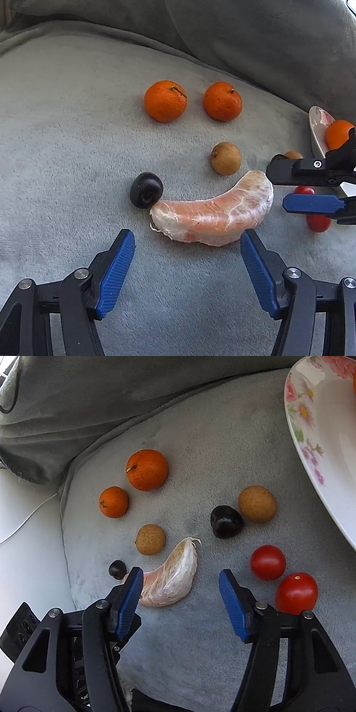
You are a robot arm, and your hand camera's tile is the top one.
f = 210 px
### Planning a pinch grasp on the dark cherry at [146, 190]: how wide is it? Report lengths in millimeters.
24 mm

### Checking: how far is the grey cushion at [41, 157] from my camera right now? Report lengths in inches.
5 in

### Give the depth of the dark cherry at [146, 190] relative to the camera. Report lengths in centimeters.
13 cm

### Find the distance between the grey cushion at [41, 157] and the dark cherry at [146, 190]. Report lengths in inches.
3 in

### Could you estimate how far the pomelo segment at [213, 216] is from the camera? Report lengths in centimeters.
13 cm

